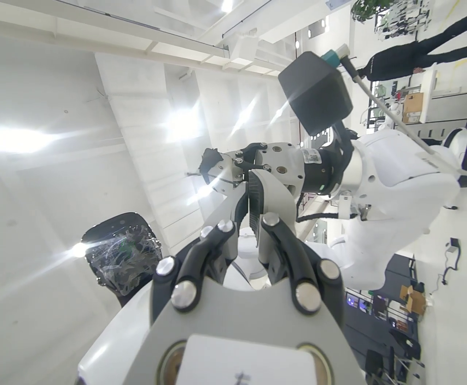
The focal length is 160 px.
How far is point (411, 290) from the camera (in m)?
3.118
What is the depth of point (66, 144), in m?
3.801
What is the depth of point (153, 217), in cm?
555.6
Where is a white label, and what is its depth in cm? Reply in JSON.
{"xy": [211, 360], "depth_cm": 4.6}
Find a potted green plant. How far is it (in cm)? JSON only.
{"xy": [363, 10], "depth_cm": 363.1}
